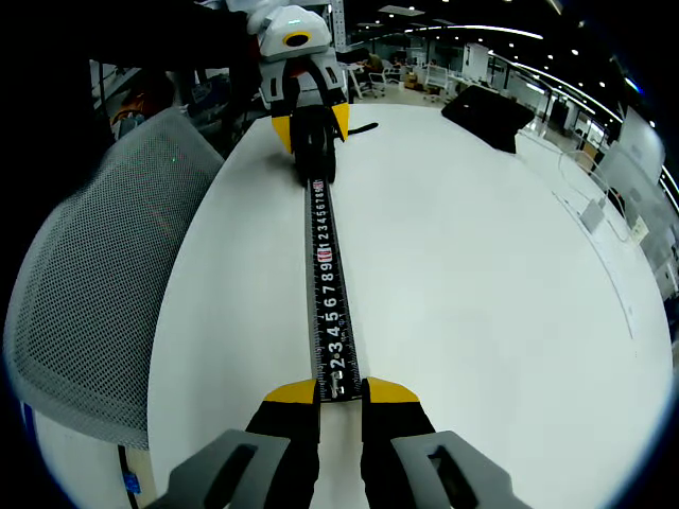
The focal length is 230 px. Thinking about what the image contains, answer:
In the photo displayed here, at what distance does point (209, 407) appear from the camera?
0.376ft

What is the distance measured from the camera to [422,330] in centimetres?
14.4

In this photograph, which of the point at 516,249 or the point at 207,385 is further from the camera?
the point at 516,249

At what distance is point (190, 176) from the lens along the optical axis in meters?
0.28

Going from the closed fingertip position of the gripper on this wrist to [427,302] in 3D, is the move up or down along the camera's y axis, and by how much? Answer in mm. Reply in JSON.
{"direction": "up", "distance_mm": 37}

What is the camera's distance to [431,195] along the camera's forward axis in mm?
225

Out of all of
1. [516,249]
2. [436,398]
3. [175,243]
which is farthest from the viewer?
[175,243]

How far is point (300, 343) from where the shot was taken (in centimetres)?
14.3

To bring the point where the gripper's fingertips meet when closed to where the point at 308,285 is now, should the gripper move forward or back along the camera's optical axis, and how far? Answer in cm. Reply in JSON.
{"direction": "forward", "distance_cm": 4.3}

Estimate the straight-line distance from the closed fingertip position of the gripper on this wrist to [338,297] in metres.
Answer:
0.05

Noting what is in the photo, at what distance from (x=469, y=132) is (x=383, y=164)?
28.7cm

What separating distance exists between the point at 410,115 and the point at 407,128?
0.353 ft

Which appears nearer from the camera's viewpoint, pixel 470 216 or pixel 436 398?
pixel 436 398

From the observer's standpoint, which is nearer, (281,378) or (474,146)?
(281,378)

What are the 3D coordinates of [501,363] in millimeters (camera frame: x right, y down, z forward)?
(117, 69, 123)

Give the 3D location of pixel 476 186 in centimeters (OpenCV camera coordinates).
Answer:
(17.5, -10.7, 23.8)

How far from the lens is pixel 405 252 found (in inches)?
7.16

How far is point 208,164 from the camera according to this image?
1.039 feet

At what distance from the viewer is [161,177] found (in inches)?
8.72

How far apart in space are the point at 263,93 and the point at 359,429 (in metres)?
0.34

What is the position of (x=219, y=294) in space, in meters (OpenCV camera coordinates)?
(-0.102, 0.021, 0.167)

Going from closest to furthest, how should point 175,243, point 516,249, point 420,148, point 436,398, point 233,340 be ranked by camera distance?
point 436,398 < point 233,340 < point 516,249 < point 175,243 < point 420,148

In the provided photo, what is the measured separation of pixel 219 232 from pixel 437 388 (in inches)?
9.42

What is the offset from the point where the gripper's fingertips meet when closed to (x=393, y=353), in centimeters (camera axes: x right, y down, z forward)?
(3.0, -0.7, 1.1)

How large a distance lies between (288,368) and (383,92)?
4.45 m

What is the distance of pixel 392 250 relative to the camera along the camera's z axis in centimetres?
18.4

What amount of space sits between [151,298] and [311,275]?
0.19m
